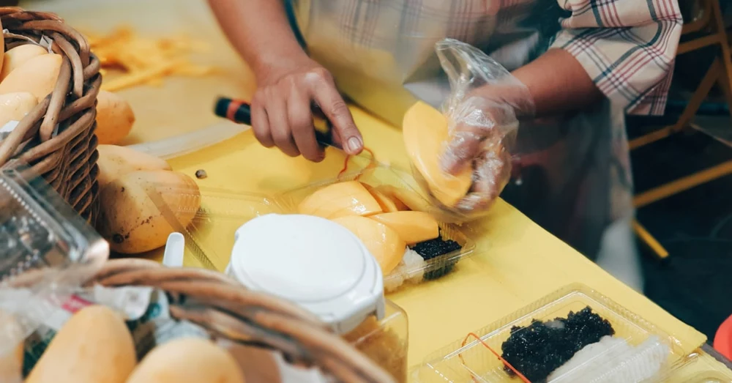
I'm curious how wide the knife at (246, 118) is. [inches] about 0.9 inches
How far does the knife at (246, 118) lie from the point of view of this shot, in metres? about 1.037 metres
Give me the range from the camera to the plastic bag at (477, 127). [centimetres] about 91.3 centimetres
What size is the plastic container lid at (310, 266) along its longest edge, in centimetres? about 11.5 centimetres
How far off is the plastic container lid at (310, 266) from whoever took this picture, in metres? about 0.632 metres
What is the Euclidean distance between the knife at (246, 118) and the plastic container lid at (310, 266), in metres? about 0.439 metres
